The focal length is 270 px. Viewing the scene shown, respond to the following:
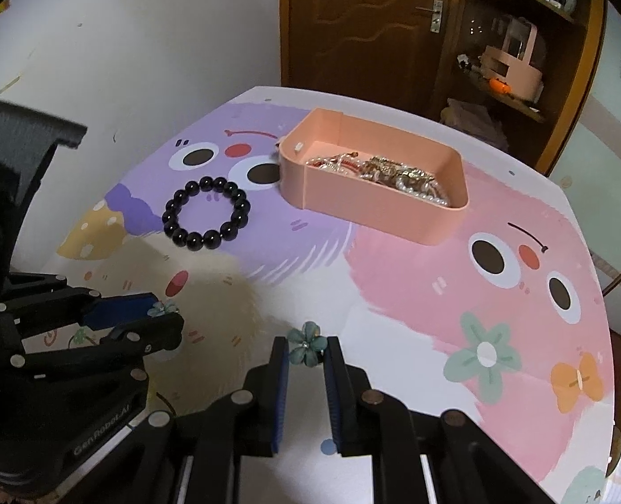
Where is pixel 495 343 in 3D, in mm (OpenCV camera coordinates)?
(150, 70, 172)

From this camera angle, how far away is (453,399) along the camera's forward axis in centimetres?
14.7

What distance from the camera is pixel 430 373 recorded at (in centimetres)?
16.0

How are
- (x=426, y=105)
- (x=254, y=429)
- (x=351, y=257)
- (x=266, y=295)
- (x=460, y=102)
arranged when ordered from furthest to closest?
(x=426, y=105) → (x=460, y=102) → (x=351, y=257) → (x=266, y=295) → (x=254, y=429)

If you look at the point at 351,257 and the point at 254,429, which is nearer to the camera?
the point at 254,429

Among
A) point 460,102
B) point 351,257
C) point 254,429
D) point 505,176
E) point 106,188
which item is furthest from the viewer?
point 460,102

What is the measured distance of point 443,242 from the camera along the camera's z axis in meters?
0.234

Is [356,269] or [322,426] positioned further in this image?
[356,269]

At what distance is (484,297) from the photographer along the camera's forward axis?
0.655 feet

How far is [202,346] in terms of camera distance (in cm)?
16.5

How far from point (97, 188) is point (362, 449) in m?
0.906

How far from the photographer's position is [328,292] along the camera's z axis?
0.197 m

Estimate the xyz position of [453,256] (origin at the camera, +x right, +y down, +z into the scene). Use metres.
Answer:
(0.131, 0.002, 0.225)

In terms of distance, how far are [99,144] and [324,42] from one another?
121.6 centimetres

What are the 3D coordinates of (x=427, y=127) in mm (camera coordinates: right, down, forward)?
(198, -215, 398)

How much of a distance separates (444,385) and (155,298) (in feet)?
0.671

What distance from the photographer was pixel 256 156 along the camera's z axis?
306 mm

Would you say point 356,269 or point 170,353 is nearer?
point 170,353

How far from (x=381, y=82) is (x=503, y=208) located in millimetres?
1295

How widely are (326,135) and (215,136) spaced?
6.06 inches

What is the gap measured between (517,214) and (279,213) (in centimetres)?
30.1

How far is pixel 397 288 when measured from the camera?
201 millimetres

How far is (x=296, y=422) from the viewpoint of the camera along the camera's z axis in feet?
0.456
